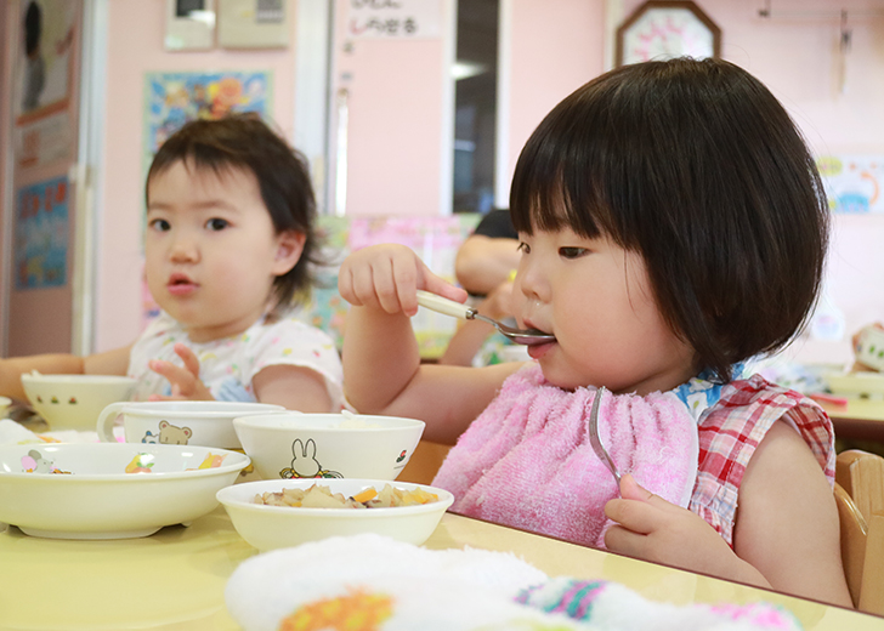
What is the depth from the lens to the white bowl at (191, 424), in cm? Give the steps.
Opposite edges: (107, 405), (283, 411)
True size parallel to the image plane ≈ 15.6 cm
Apparent size = √((283 - 107)² + (411 - 405)²) = 176 px
Focal length ≈ 760 px
Depth = focal length · true size / apparent size = 760 · 15.6 / 176 = 67.4 cm
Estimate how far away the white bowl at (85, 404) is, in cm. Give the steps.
Opposite edges: (21, 379), (136, 386)
True size parallel to the image plane ≈ 15.0 cm
Apparent size = √((136 - 21)² + (386 - 379)²) = 115 px
Depth = focal length · true size / apparent size = 760 · 15.0 / 115 = 99.1 cm
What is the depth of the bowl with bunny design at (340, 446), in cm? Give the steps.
Opposite edges: (235, 431), (422, 434)
True size parallel to the image plane ≈ 14.1 cm
Apparent size = √((422 - 235)² + (434 - 431)²) = 187 px
Depth = focal length · true size / apparent size = 760 · 14.1 / 187 = 57.3 cm
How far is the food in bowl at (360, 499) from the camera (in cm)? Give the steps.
Opposite edges: (257, 494), (438, 497)
True size parallel to the image plane ≈ 11.3 cm
Apparent size = √((438 - 257)² + (497 - 494)²) = 181 px
Depth = focal length · true size / apparent size = 760 · 11.3 / 181 = 47.4 cm
